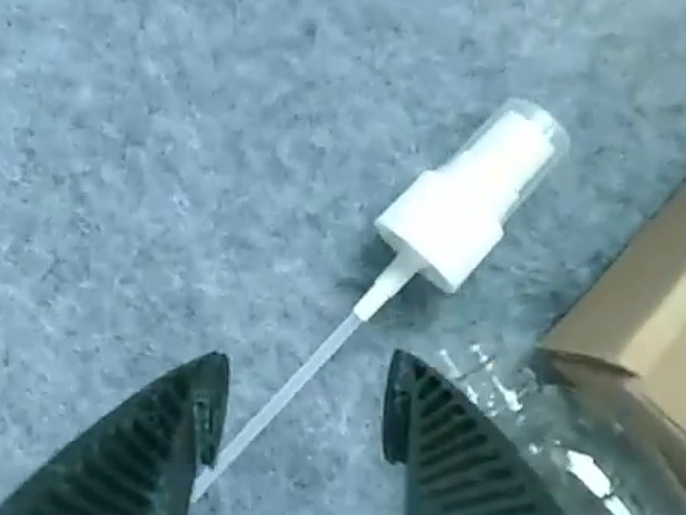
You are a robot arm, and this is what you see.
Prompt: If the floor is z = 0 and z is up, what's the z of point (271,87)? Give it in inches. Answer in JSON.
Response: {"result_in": 0.0}

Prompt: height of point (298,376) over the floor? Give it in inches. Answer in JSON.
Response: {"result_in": 0.0}

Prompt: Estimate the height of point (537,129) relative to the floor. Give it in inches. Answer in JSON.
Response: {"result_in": 0.6}

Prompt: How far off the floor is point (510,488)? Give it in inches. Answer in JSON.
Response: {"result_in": 2.5}

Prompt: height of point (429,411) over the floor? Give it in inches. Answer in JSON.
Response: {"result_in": 1.8}

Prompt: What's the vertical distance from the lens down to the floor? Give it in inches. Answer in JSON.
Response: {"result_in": 6.4}

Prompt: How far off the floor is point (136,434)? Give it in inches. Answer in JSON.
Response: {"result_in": 2.4}

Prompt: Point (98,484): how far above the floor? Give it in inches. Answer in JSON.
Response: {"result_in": 2.8}

